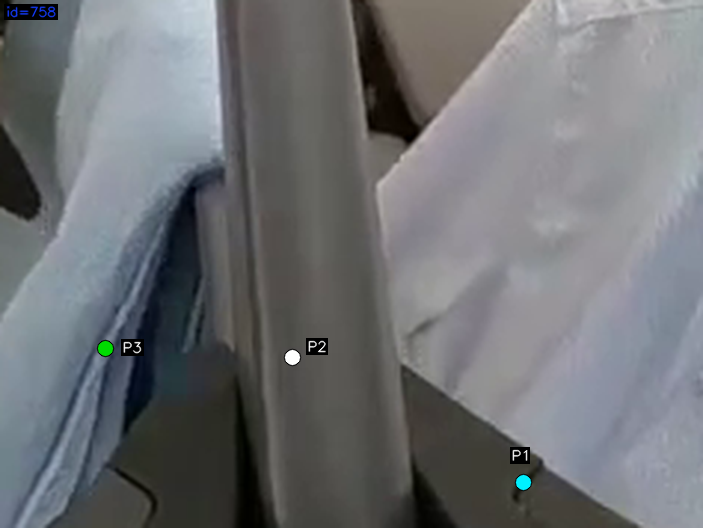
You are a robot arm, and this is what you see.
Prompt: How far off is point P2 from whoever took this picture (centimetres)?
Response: Looks like 7.9 centimeters.

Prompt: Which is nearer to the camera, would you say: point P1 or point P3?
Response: Looks like point P1.

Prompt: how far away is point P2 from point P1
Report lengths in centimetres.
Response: ~2.0 centimeters

